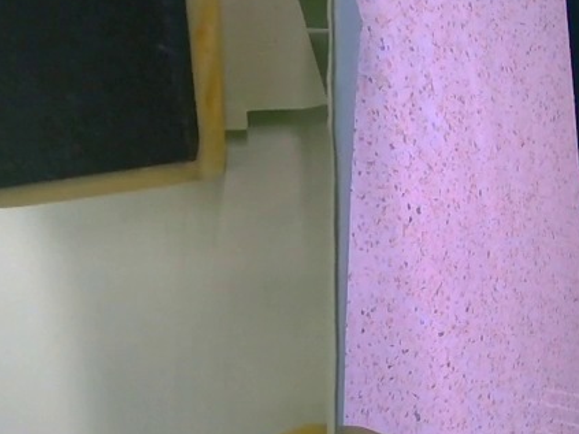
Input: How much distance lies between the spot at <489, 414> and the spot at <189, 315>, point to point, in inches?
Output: Looks like 9.8 inches.
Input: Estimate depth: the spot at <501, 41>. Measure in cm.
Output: I'd estimate 34.6 centimetres.
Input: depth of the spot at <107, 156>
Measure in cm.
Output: Somewhere near 7.3 centimetres.
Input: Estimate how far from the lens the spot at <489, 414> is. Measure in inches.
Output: 13.0 inches from the camera.
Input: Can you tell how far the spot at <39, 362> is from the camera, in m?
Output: Around 0.145 metres.
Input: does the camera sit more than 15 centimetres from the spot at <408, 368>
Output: yep
